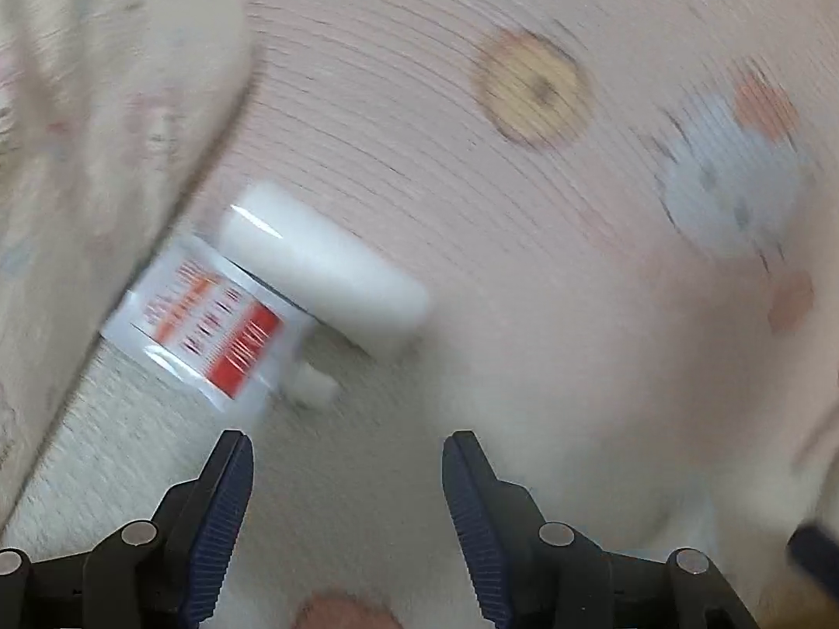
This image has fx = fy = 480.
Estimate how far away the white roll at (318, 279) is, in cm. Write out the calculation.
Real size ≈ 4.3 cm
Endpoints: (300, 307), (351, 233)
Size in the image = sqrt((351 - 300)^2 + (307 - 233)^2) = 90 px
Distance from the camera = focal length * real size / size in the image = 480 * 4.3 / 90 = 22.9 cm
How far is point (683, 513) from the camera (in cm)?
25.4
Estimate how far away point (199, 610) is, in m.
0.070
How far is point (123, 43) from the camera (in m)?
0.151
